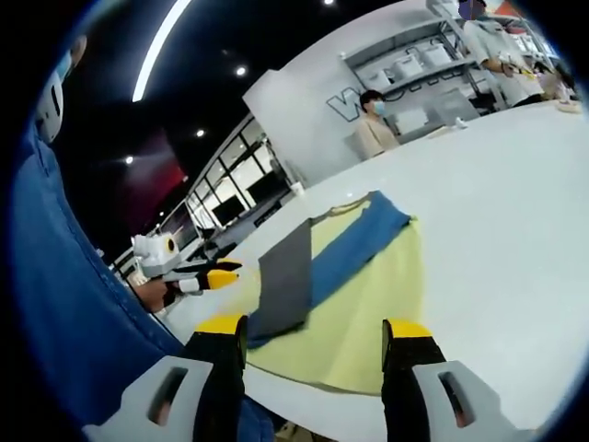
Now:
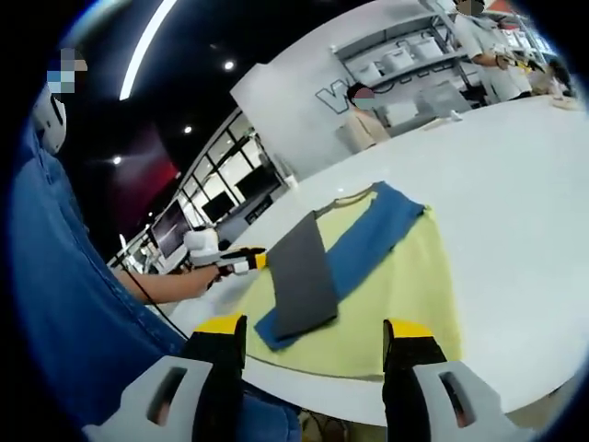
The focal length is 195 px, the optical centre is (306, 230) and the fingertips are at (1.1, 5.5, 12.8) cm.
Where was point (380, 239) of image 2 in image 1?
[361, 249]
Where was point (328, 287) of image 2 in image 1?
[305, 294]
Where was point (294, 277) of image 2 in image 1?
[279, 282]
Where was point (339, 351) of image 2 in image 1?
[304, 355]
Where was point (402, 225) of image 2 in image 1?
[385, 235]
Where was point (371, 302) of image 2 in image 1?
[341, 311]
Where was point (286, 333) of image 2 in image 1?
[261, 334]
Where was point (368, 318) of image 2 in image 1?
[336, 325]
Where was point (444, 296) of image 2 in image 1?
[414, 307]
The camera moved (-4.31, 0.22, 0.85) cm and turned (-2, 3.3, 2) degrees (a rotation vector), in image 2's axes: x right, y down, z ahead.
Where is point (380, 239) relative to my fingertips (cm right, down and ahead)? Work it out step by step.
In image 1: (361, 249)
Lens distortion: small
Corrected for the turn = (361, 249) rotated by (2, -3.3, -2) degrees = (349, 240)
Disparity in x = 349 - 380 = -31 px
Pixels from centre = 349 - 306 = 43 px
Depth = (focal length * move right - pixels from centre * move ahead) / disparity = (195 * (-4.31) - 43 * 0.85) / (-31) = (-840.45 - 36.55) / (-31) = -877 / (-31) = 28.3 cm
Right of the camera ~ 11.3 cm
Down from the camera ~ 1.4 cm
Offset = (right, down, depth) - fingertips = (11.3, 1.4, 28.3) - (1.1, 5.5, 12.8) = (10.2, -4.1, 15.5) cm
Between the fingers? no
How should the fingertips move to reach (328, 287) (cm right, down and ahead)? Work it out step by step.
In image 1: (305, 294)
Lens distortion: small
Corrected for the turn = (305, 294) rotated by (2, -3.3, -2) degrees = (296, 287)
Disparity in x = 296 - 328 = -32 px
Pixels from centre = 296 - 306 = -10 px
Depth = (focal length * move right - pixels from centre * move ahead) / disparity = (195 * (-4.31) - (-10) * 0.85) / (-32) = (-840.45 - (-8.5)) / (-32) = -831.95 / (-32) = 26.0 cm
Right of the camera ~ 3.0 cm
Down from the camera ~ 7.9 cm
Offset = (right, down, depth) - fingertips = (3.0, 7.9, 26.0) - (1.1, 5.5, 12.8) = (1.9, 2.4, 13.2) cm
Between the fingers? no
